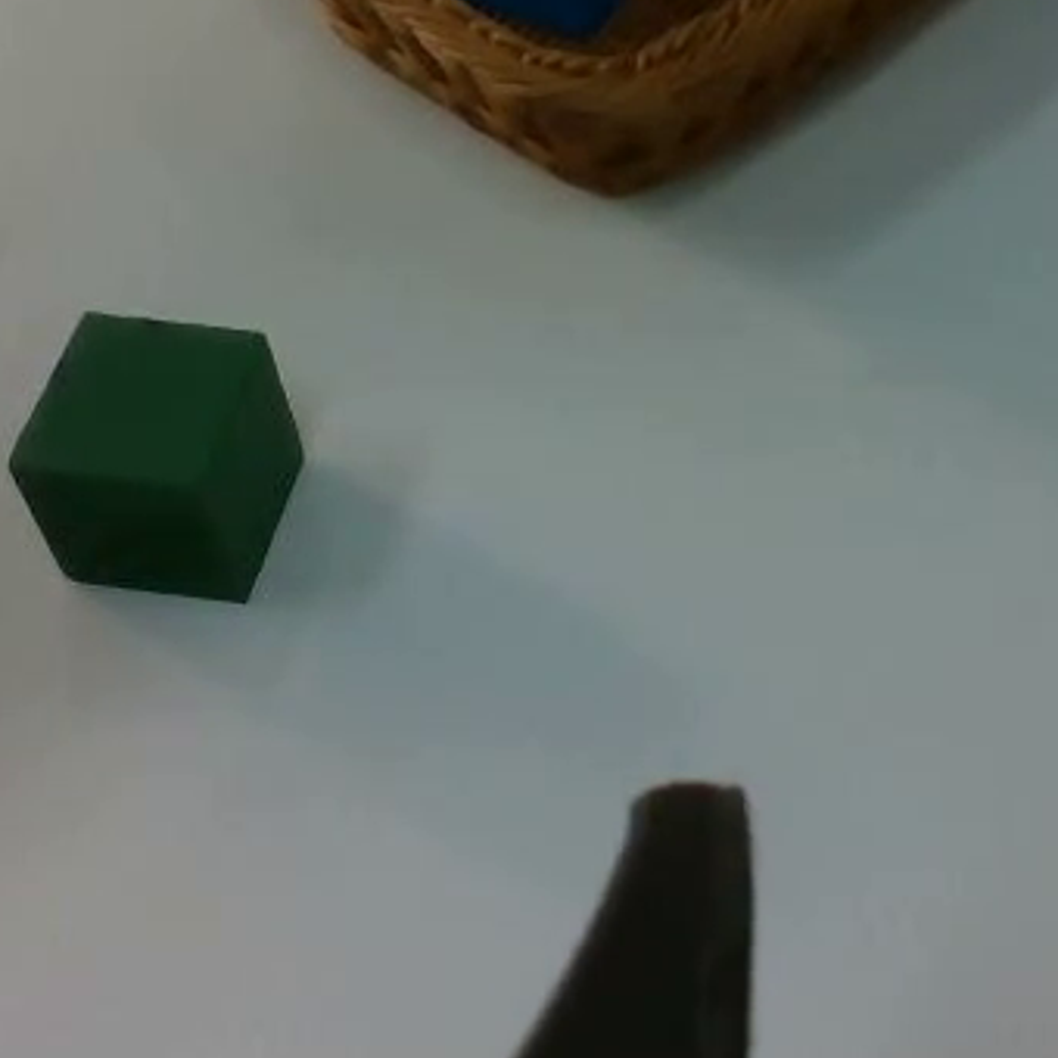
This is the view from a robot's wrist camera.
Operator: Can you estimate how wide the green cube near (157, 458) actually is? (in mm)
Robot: 71 mm
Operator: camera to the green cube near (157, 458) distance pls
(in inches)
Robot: 17.6 in
